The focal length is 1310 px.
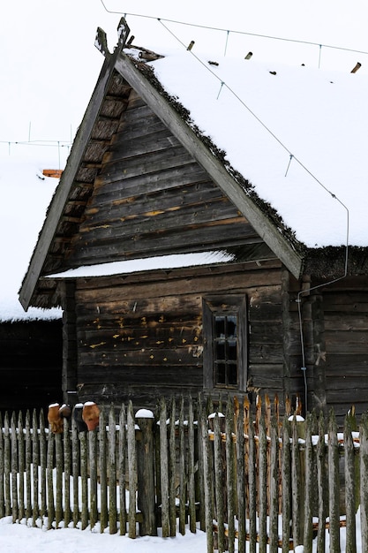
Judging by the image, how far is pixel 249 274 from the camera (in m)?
15.5

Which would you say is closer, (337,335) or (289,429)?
(289,429)

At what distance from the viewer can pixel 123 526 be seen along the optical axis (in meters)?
13.2

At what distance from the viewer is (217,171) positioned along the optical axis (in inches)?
591

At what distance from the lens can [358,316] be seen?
14898 millimetres

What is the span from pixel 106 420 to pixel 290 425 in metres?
8.02

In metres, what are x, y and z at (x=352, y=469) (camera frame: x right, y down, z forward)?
(1.22, 1.40, 9.51)

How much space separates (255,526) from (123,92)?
8697 mm

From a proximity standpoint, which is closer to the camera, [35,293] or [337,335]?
[337,335]

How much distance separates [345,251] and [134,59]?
16.5 ft

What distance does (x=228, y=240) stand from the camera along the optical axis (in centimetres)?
1595

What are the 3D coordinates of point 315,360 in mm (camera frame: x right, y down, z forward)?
(1427, 915, 14216)

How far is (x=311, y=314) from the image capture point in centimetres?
1427

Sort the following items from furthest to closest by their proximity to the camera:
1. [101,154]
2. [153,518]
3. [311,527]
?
[101,154] > [153,518] > [311,527]

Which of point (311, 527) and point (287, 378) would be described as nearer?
point (311, 527)

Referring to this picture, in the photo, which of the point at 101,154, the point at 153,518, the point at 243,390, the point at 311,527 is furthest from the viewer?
the point at 101,154

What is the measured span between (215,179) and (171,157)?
2.20 metres

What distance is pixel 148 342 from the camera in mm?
17972

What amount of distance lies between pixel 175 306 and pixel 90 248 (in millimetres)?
2782

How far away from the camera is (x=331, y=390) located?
577 inches

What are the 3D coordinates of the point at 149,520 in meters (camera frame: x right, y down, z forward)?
(-0.34, 2.44, 13.11)

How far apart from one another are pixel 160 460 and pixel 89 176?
6.82 meters

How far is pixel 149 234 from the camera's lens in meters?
18.0
